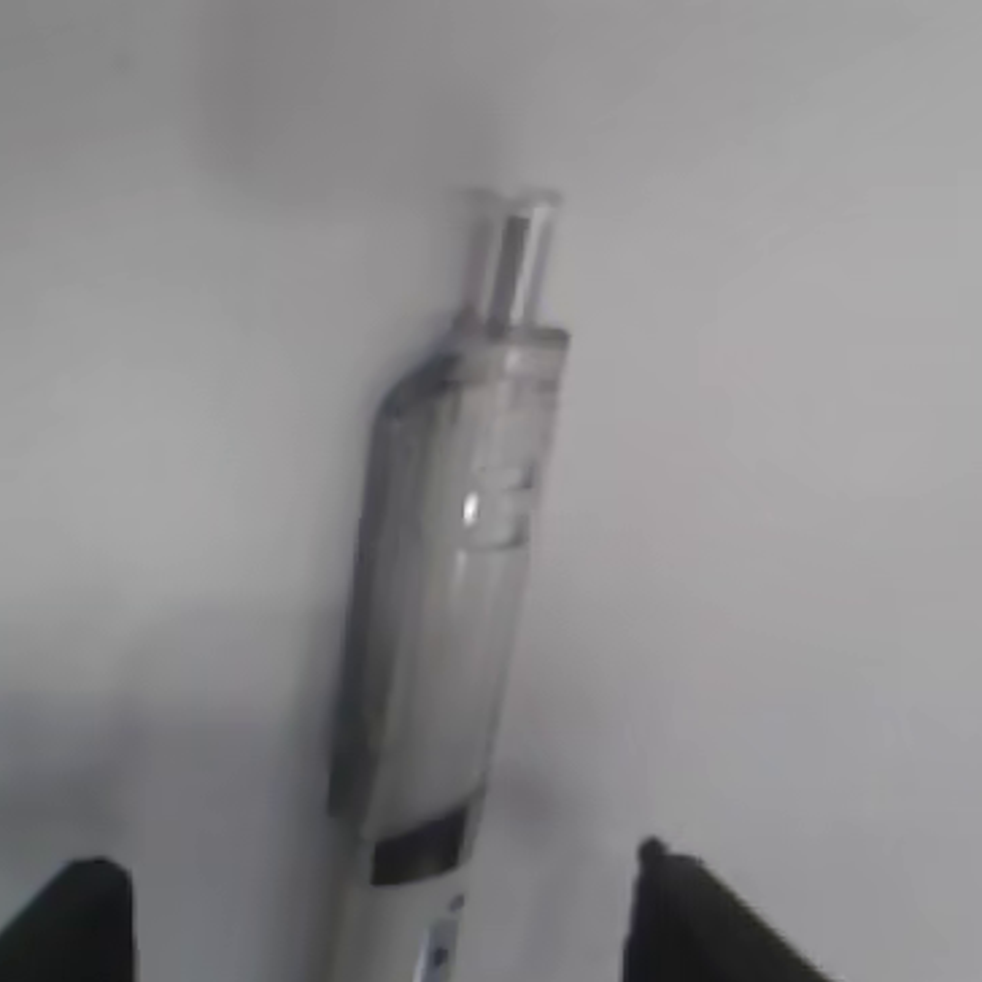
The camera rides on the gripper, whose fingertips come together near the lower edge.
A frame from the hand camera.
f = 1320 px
Question: Estimate depth: the pen. [inches]
Answer: 4.7

Question: Say the move that gets the fingers lined up with the pen. [inches] Positive means right and up.
Answer: +0.2, +0.8

